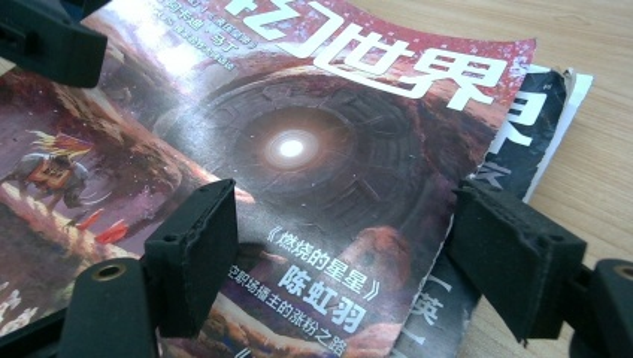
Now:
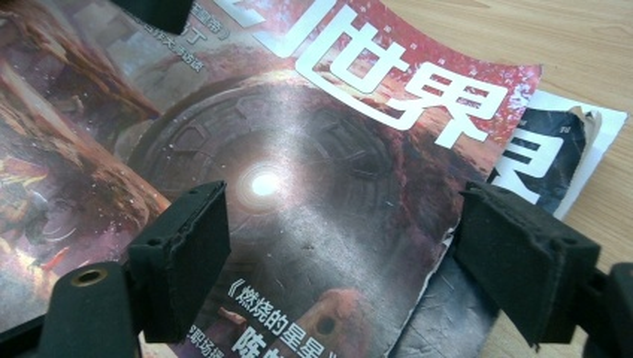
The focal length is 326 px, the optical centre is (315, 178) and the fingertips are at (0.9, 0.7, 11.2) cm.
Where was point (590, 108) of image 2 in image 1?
[565, 67]
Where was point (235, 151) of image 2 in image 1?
[262, 124]
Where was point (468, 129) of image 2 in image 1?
[475, 95]
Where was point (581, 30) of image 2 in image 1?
[544, 18]
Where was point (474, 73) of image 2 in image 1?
[474, 51]
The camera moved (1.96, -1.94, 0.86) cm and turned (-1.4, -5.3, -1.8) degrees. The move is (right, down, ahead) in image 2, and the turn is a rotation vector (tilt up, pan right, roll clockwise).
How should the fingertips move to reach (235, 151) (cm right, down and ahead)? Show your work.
Match in image 1: (262, 124)
Lens distortion: small
With the camera's turn undone = (262, 124) rotated by (1.4, 5.3, 1.8) degrees = (294, 115)
Parallax in x = 294 - 235 = 59 px
Pixels from centre = 294 - 315 = -21 px
Depth = (focal length × move right - pixels from centre × move ahead) / parallax = (326 × 1.96 - (-21) × 0.86) / 59 = (638.96 - (-18.06)) / 59 = 657.02 / 59 = 11.1 cm
Right of the camera = (x - centre x) × depth / focal length = (235 - 315) × 11.1 / 326 = -2.7 cm
Down from the camera = (y - centre y) × depth / focal length = (151 - 178) × 11.1 / 326 = -0.9 cm
From the fingertips = (right, down, depth) - fingertips = (-2.7, -0.9, 11.1) - (0.9, 0.7, 11.2) = (-3.6, -1.6, -0.1) cm
Between the fingers? maybe
